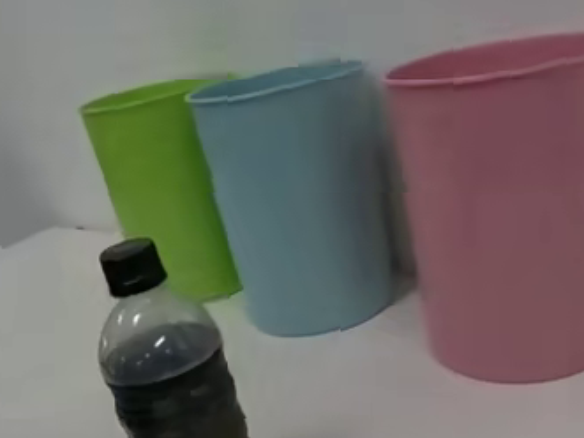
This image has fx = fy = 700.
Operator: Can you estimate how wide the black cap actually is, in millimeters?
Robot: It's about 28 mm across.
